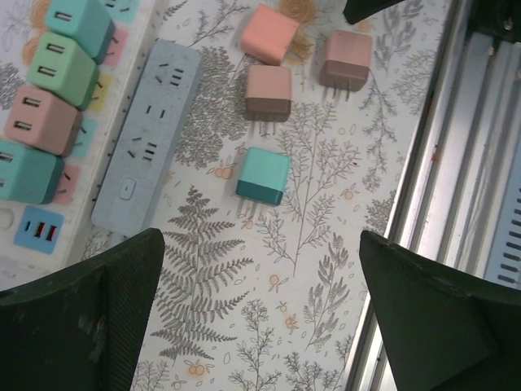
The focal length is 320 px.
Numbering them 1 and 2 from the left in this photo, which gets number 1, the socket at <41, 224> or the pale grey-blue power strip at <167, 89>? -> The socket
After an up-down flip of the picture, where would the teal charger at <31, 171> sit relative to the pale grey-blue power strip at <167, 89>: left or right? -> Left
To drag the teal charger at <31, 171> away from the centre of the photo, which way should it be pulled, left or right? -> Left
